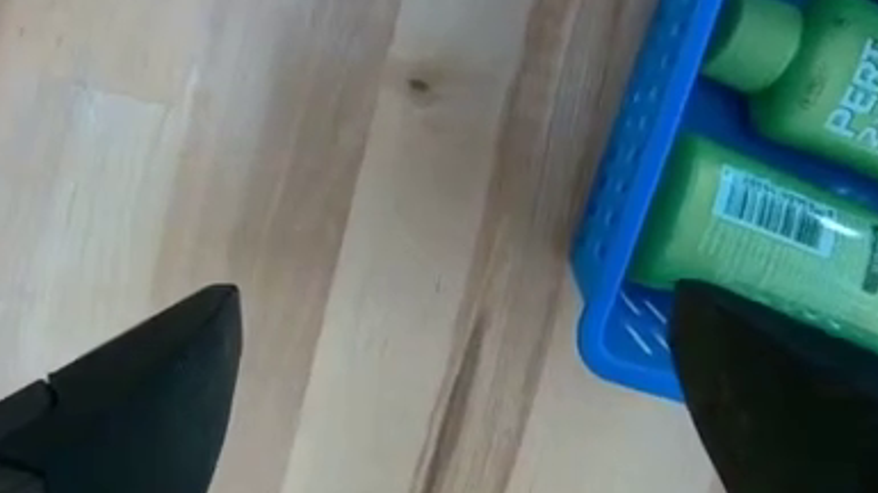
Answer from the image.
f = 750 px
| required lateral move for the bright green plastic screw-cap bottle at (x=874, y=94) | right |
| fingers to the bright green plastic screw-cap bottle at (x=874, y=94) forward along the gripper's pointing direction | 7 cm |
